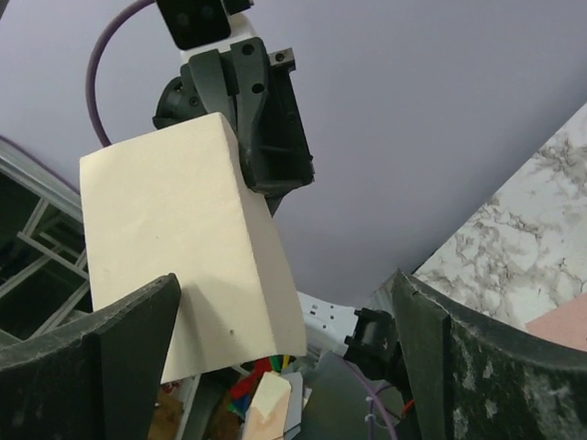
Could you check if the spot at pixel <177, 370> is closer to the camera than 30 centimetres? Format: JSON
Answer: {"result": true}
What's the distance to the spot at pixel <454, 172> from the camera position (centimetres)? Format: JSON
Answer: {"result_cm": 78.9}
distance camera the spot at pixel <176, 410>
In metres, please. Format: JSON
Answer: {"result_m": 2.230}
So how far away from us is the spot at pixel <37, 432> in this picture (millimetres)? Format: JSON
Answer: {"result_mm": 69}
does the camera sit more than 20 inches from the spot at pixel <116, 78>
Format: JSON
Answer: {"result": true}
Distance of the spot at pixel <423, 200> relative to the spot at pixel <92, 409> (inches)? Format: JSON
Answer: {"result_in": 31.3}
